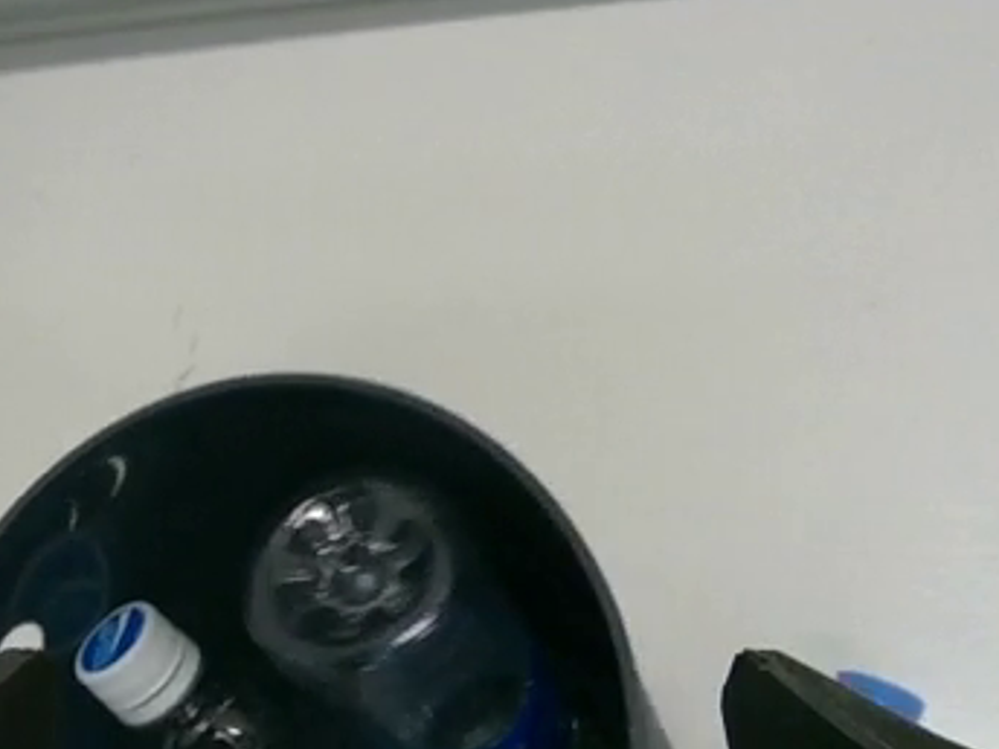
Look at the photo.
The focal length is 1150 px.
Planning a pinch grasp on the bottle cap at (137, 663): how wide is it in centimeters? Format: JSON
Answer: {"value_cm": 3.3}
